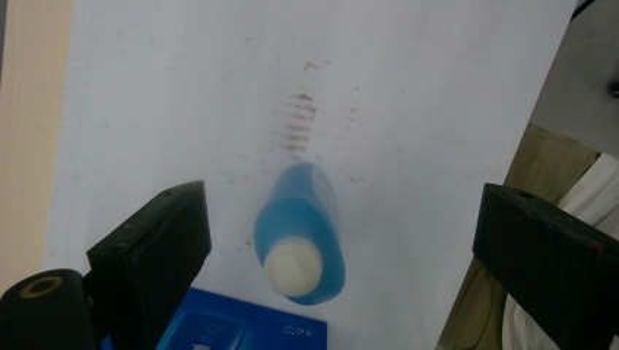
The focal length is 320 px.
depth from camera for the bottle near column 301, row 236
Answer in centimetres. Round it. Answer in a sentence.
The bottle near column 301, row 236 has a depth from the camera of 19 centimetres.

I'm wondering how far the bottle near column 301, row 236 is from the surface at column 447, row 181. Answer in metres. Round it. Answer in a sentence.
The bottle near column 301, row 236 lies at a distance from the surface at column 447, row 181 of about 0.23 metres.

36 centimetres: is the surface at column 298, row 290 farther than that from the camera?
no

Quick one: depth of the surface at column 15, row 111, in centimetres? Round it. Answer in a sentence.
The surface at column 15, row 111 has a depth from the camera of 36 centimetres.

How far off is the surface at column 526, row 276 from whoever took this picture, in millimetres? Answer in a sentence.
In camera coordinates, the surface at column 526, row 276 has a depth of 76 millimetres.

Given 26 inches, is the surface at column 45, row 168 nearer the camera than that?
yes

